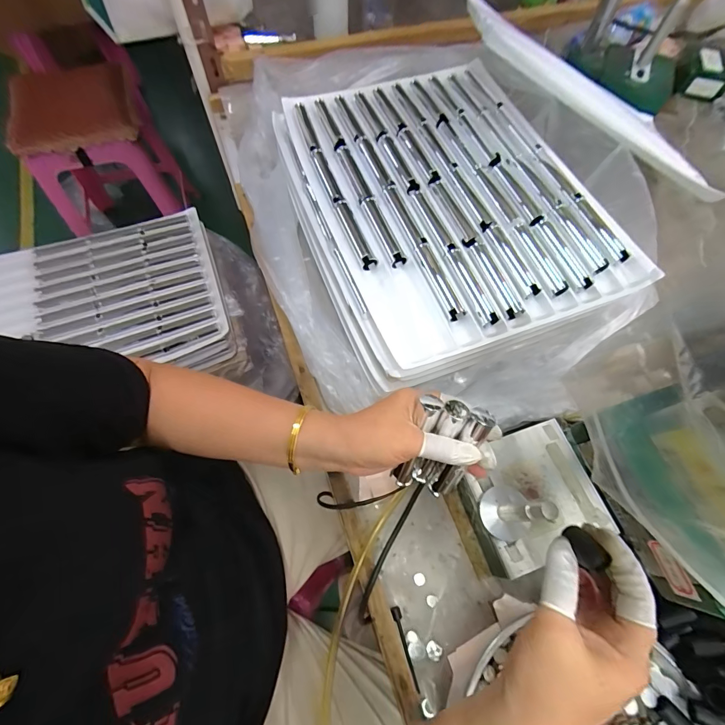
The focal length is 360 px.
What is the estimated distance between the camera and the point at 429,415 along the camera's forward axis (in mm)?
298

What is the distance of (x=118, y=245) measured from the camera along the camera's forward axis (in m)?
0.69

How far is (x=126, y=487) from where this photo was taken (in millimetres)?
249

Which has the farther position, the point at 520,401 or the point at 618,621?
the point at 520,401

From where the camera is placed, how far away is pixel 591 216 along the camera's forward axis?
1.427ft

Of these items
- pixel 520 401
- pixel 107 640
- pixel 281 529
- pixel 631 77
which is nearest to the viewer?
pixel 107 640

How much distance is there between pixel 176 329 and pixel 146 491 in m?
0.42

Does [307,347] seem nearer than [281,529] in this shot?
Yes

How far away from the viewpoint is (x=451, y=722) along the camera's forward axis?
24.1 cm

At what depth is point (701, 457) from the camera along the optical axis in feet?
0.51

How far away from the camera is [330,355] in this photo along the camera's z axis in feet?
1.41

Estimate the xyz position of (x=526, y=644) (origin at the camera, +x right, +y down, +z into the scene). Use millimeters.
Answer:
(102, 176, 227)

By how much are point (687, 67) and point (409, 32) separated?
1.784ft

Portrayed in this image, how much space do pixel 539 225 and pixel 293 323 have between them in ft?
1.01

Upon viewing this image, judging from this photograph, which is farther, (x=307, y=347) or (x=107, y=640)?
(x=307, y=347)

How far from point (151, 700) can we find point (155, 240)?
0.71 m

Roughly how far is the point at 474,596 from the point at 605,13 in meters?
0.97

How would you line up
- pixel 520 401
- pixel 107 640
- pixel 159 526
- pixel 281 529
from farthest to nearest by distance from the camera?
pixel 281 529 > pixel 520 401 > pixel 159 526 > pixel 107 640

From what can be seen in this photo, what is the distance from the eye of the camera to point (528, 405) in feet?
1.32

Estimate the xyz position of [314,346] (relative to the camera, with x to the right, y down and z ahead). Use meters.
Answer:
(-0.056, -0.019, 0.422)

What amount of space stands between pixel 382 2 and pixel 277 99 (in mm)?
416

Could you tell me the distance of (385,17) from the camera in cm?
72.9

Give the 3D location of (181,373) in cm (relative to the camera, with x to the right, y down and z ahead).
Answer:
(-17.5, 1.1, 35.0)
